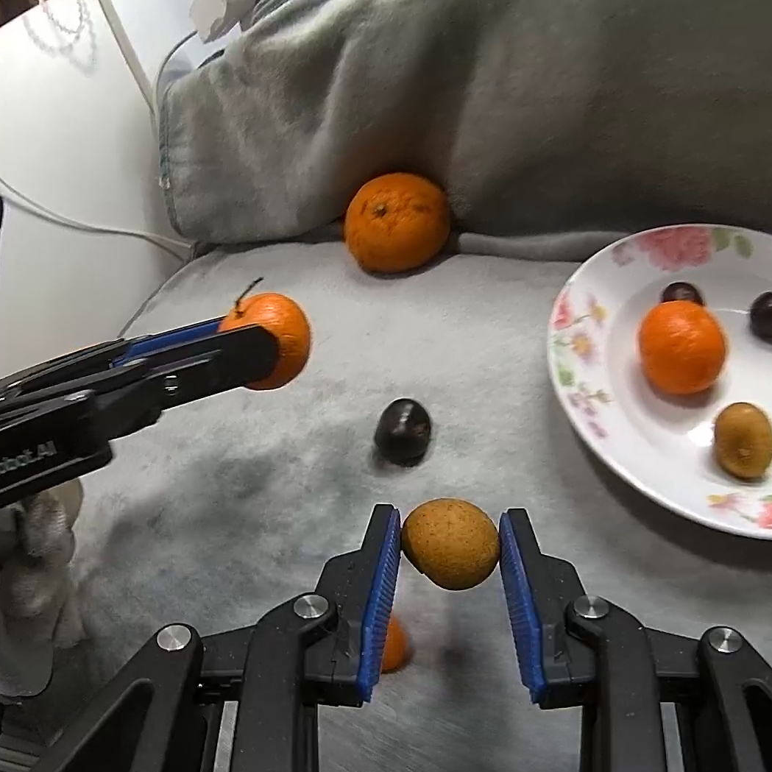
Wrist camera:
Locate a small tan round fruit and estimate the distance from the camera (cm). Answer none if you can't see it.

(450, 543), 11.1 cm

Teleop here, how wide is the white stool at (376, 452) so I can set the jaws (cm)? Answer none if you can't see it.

none

